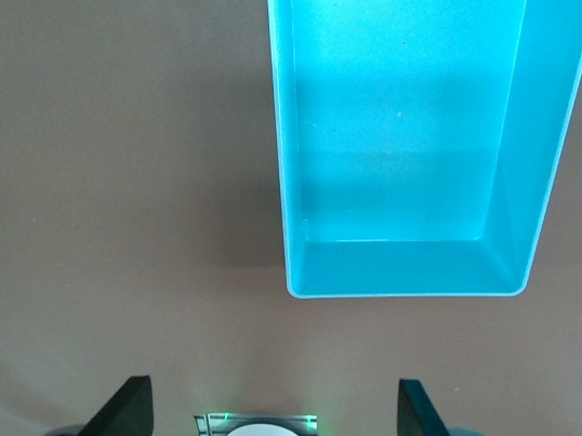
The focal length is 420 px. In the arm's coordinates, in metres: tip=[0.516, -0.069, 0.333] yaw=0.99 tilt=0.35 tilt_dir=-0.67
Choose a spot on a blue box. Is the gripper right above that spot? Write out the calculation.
Blue box: pixel (425, 89)
Where the gripper would land: (303, 155)
Error right in the picture ≈ 0.124 m
Error up in the picture ≈ 0.071 m
Picture right, in the arm's axes = (cos(yaw), sin(yaw)) = (cos(0.99), sin(0.99)) = (0.549, 0.836)
Picture up, in the arm's axes = (-sin(yaw), cos(yaw)) = (-0.836, 0.549)
Move = error right × picture right + error up × picture up = 0.124 × (0.549, 0.836) + 0.071 × (-0.836, 0.549) = (0.009, 0.143) m
Target = tip + move = (0.516, -0.069) + (0.009, 0.143) = (0.525, 0.074) m
Length of the move = √(0.009² + 0.143²) = 0.143 m
Lined up (within 0.02 m)? 0.143 ≥ 0.02, so no
